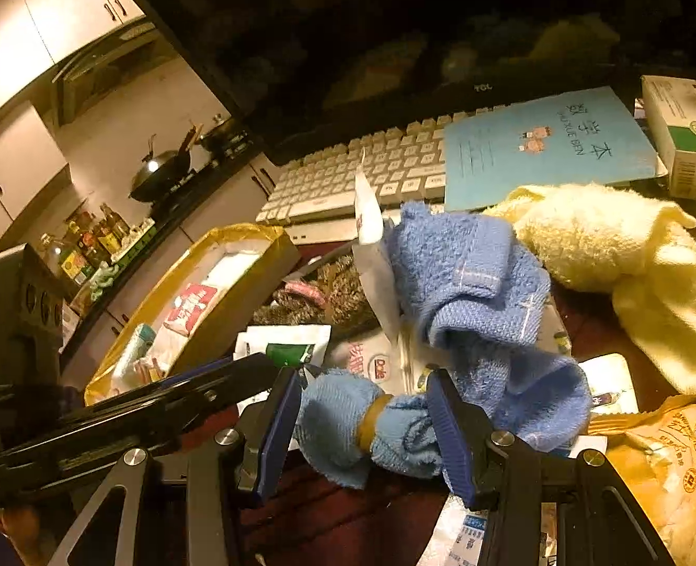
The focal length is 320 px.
Checking: how far is the blue towel at (x=476, y=293) from my camera right now? about 0.10 m
Is pixel (x=423, y=536) further away from the camera than the blue notebook at (x=549, y=141)? (yes/no) no
The yellow towel at (x=623, y=240) and the dark monitor at (x=419, y=36): which of them is farther from the lens? the dark monitor
Find the depth of pixel (x=183, y=417). about 0.10 m
